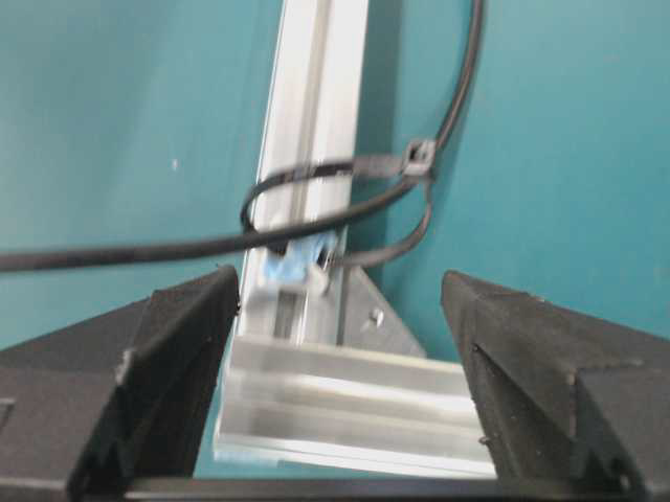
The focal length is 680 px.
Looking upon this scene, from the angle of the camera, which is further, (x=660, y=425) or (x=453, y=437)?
(x=453, y=437)

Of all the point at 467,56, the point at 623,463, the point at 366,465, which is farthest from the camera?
the point at 467,56

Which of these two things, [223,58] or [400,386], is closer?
[400,386]

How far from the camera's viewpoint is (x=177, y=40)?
26.4cm

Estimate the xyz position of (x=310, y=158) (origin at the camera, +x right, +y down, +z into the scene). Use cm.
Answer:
(-0.7, -3.4, 22.6)

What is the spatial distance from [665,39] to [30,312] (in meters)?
0.305

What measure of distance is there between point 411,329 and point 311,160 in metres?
0.069

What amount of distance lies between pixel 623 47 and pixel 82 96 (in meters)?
0.241

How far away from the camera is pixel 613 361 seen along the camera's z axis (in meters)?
0.086

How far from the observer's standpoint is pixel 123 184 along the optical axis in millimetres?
237

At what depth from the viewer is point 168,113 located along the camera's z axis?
0.824ft

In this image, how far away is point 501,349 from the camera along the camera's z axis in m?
0.111

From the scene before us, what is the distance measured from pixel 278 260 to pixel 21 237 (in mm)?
89

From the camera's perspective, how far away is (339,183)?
8.73 inches

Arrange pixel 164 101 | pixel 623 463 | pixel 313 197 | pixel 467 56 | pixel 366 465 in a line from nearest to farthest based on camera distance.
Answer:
pixel 623 463 < pixel 366 465 < pixel 313 197 < pixel 164 101 < pixel 467 56

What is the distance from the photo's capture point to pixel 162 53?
26.0 centimetres

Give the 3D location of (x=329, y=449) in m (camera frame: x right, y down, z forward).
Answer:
(0.000, 0.052, 0.188)

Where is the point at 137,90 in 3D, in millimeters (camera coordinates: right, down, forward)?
(-71, -63, 252)

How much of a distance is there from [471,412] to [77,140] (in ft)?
0.530

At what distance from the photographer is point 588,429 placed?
8.0 cm

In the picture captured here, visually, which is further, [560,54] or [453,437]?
[560,54]

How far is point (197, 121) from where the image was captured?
25.2 centimetres

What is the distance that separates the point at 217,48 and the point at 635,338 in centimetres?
21.4
